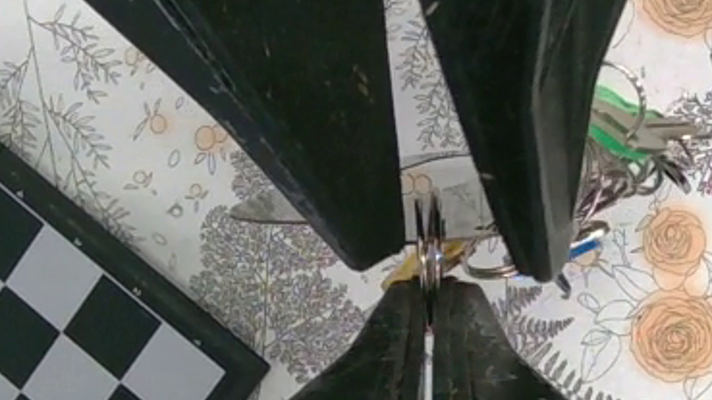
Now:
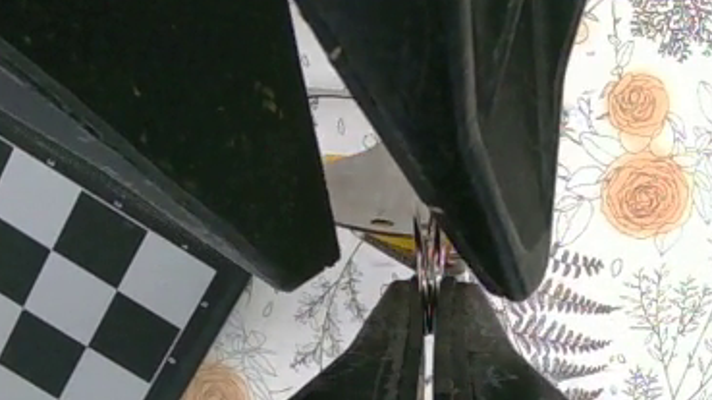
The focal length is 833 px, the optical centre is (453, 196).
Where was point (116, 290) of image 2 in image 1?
[119, 382]
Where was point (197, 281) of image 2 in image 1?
[204, 380]
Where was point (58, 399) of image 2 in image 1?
out of view
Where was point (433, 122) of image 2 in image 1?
moved
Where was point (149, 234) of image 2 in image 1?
[162, 326]
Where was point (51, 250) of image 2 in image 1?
[60, 332]
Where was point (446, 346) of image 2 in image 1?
on the gripper
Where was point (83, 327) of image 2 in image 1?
out of view
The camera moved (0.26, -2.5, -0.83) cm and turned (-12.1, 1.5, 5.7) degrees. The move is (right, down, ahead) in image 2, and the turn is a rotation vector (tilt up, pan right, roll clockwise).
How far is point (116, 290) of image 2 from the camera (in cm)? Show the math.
In image 1: (119, 382)
Lens distortion: small
With the camera's turn undone = (119, 382) rotated by (12.1, -1.5, -5.7) degrees = (114, 237)
Shift in y = 237 − 290 = -53 px
Pixels from centre = 237 − 196 = 41 px
Depth = (focal length × move down − pixels from centre × move ahead) ÷ shift = (833 × (-2.5) − 41 × (-0.83)) ÷ (-53) = (-2082.5 − (-34.03)) ÷ (-53) = -2048.47 ÷ (-53) = 38.7 cm
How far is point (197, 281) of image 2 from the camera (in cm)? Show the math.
In image 1: (204, 380)
Lens distortion: small
With the camera's turn undone = (204, 380) rotated by (12.1, -1.5, -5.7) degrees = (198, 226)
Shift in y = 226 − 281 = -55 px
Pixels from centre = 226 − 196 = 30 px
Depth = (focal length × move down − pixels from centre × move ahead) ÷ shift = (833 × (-2.5) − 30 × (-0.83)) ÷ (-55) = (-2082.5 − (-24.9)) ÷ (-55) = -2057.6 ÷ (-55) = 37.4 cm
